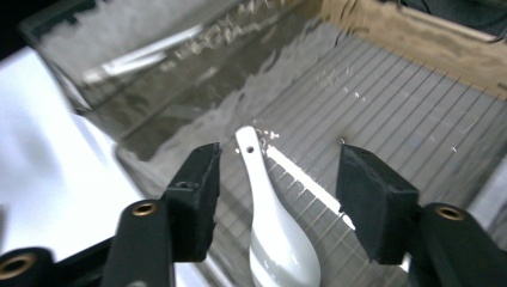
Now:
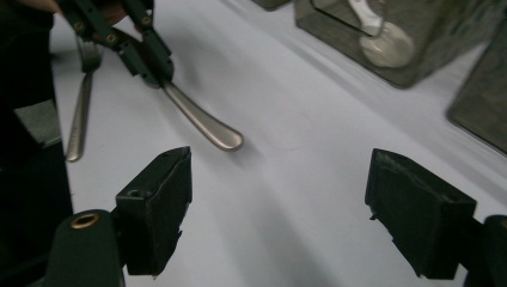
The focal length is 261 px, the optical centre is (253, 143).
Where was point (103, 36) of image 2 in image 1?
moved
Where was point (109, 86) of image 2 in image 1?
out of view
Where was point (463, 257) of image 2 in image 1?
on the gripper
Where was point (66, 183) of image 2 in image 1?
out of view
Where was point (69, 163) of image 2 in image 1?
out of view
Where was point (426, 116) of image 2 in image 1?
out of view
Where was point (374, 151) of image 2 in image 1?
on the gripper
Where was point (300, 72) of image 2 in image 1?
out of view
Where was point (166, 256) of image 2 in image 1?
on the gripper
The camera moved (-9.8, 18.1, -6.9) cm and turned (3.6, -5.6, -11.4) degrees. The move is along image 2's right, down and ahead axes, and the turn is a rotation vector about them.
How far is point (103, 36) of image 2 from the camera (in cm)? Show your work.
In image 1: it moved, so can't triangulate
Estimated depth ≈ 19.4 cm
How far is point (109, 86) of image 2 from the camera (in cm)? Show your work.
In image 1: out of view, so can't triangulate
Estimated depth ≈ 28.1 cm
